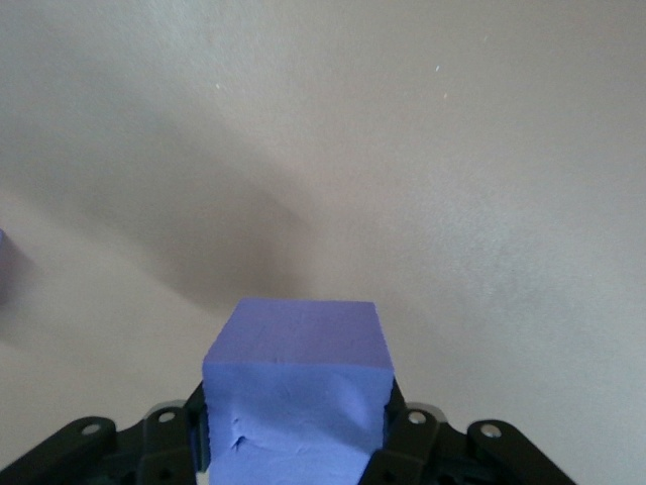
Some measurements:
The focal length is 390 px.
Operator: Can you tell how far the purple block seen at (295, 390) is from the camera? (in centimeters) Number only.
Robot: 11.8
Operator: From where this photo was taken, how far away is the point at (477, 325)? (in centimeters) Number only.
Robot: 25.4
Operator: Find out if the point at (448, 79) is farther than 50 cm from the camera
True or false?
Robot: False
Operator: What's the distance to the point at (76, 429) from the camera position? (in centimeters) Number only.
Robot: 10.4
